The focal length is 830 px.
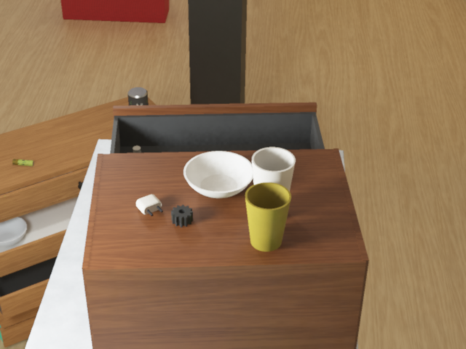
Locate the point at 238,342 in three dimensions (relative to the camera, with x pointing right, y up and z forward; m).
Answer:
(0.009, -0.287, 1.420)

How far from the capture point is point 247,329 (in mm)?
1401

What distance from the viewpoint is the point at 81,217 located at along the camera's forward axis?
1.92 meters

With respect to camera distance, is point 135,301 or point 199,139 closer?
point 135,301

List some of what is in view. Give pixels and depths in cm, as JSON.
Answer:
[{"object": "plug", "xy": [149, 204], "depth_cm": 140.8}, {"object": "bowl", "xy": [218, 174], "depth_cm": 150.4}]

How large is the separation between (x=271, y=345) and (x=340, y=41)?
327.4 centimetres

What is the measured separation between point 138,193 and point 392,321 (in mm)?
1620

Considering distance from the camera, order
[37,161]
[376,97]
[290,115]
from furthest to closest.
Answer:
[376,97] > [37,161] > [290,115]

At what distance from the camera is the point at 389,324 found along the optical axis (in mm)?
2827

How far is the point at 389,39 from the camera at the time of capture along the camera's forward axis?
14.851 ft

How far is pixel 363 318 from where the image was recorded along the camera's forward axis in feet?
9.35

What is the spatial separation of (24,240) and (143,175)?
1269 mm

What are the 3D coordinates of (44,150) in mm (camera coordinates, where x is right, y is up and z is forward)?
(-610, 79, 2699)

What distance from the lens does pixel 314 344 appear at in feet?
4.70

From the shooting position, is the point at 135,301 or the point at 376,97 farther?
the point at 376,97

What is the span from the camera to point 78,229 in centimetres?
188.5

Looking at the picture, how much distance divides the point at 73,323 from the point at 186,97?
8.074 ft

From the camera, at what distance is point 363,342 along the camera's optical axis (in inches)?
108.76
